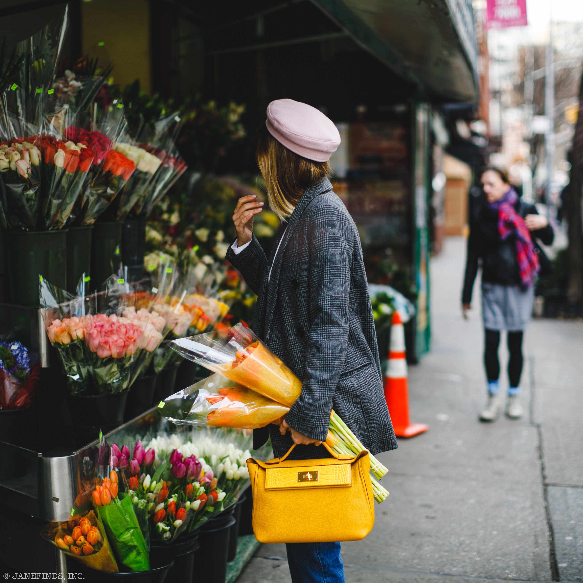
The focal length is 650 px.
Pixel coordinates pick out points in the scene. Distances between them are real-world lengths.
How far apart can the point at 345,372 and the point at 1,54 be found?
1.86m

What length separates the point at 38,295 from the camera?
2.56 meters

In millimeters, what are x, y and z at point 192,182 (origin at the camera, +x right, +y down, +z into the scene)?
(-712, -786, 4688)

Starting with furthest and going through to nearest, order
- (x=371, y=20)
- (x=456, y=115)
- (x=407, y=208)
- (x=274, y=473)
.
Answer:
(x=456, y=115)
(x=407, y=208)
(x=371, y=20)
(x=274, y=473)

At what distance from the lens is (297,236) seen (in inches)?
83.6

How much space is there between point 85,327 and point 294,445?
920mm

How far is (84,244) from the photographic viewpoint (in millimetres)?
2785

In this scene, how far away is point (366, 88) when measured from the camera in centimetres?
666

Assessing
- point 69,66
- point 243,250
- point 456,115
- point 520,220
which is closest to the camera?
point 243,250

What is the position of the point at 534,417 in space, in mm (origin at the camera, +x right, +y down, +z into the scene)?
(2034, 1055, 5445)

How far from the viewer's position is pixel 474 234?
5.30 metres

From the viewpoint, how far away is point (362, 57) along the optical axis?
6.53 m

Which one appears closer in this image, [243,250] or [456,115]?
[243,250]

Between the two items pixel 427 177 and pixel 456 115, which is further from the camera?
pixel 456 115

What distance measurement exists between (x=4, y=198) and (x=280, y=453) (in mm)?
1404

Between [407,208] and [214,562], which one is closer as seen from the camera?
[214,562]

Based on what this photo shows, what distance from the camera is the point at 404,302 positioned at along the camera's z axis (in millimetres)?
6305

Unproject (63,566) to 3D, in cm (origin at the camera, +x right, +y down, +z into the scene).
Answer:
(-84, 101, 240)

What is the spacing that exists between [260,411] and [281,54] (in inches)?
202

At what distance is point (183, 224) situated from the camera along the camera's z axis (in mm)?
4172

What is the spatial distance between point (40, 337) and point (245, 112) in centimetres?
421

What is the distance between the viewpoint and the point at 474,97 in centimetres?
723

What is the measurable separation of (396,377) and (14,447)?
320 centimetres
